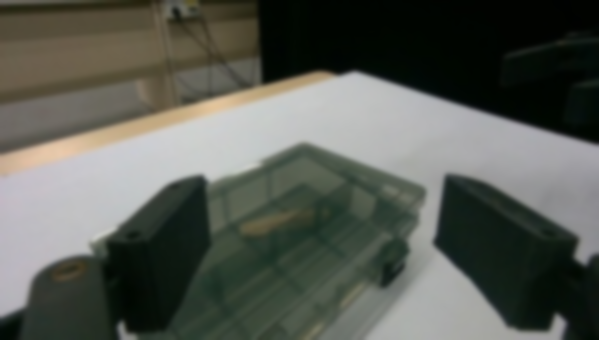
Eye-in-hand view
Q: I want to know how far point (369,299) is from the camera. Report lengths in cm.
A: 22.3 centimetres
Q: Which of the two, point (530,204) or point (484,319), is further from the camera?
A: Point (530,204)
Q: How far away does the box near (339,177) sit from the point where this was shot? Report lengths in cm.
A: 29.0 centimetres
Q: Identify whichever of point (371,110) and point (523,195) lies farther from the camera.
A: Point (371,110)
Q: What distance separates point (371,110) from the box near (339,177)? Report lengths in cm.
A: 25.7 centimetres
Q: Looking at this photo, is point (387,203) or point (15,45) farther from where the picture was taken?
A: Point (15,45)
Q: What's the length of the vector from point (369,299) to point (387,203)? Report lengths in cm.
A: 7.9 centimetres
